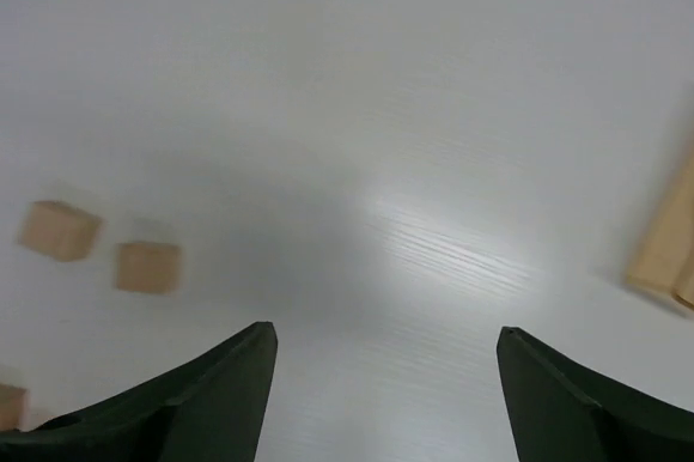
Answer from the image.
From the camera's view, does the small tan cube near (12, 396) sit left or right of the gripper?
left
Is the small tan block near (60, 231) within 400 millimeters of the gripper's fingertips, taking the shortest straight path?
yep
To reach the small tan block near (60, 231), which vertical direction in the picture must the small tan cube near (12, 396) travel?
up
